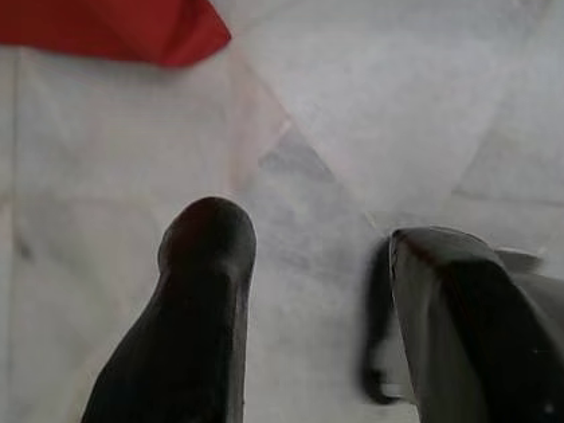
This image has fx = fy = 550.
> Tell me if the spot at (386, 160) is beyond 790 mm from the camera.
No.
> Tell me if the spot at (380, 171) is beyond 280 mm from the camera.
Yes.
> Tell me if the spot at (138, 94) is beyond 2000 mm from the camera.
No.
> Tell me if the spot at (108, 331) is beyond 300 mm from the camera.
Yes.
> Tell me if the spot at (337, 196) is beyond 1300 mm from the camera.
No.
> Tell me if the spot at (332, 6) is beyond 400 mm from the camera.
Yes.
